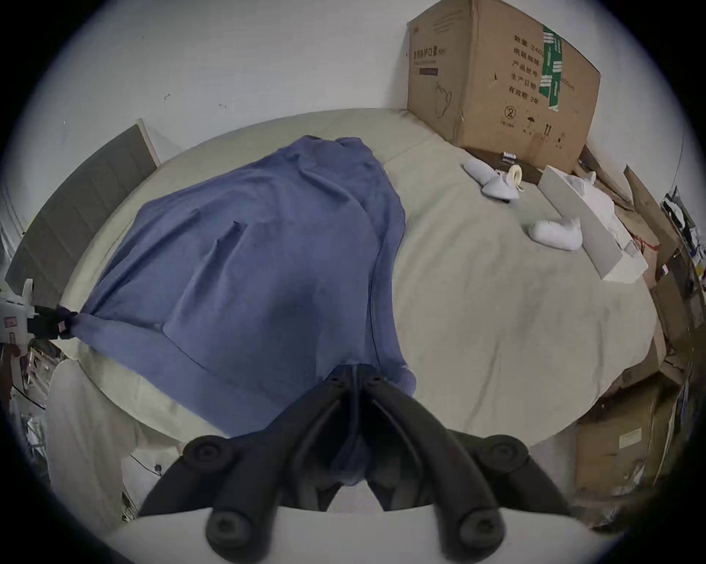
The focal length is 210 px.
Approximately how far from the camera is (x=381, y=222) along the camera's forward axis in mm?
226

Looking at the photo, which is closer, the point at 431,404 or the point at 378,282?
the point at 431,404

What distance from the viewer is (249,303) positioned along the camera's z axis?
7.11 inches

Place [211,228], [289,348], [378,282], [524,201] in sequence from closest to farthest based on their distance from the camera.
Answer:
[289,348] → [378,282] → [211,228] → [524,201]

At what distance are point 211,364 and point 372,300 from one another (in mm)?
153

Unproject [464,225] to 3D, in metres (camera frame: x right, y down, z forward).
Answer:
(0.147, -0.074, 0.242)

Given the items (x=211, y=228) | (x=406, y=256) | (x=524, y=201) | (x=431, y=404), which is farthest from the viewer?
(x=524, y=201)

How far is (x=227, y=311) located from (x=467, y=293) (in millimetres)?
233

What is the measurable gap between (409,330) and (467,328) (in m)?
0.054

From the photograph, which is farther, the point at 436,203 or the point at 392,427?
the point at 436,203

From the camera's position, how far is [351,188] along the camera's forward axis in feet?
0.865

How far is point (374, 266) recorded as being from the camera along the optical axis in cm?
19.6

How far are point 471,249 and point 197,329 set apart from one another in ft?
1.005

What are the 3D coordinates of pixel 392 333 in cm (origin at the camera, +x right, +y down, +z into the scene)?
(3.1, 4.1, 15.9)

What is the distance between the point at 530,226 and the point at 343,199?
0.973 feet

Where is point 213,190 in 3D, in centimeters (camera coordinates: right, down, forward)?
(-26.1, -17.3, 31.1)

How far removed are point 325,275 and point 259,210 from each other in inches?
5.88

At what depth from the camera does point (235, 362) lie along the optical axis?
5.88 inches

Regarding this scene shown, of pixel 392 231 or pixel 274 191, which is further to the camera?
pixel 274 191

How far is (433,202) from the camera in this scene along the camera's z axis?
0.270 metres

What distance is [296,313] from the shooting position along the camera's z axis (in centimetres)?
17.5

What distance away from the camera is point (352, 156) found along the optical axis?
1.017 feet

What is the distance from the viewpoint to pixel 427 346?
6.22 inches
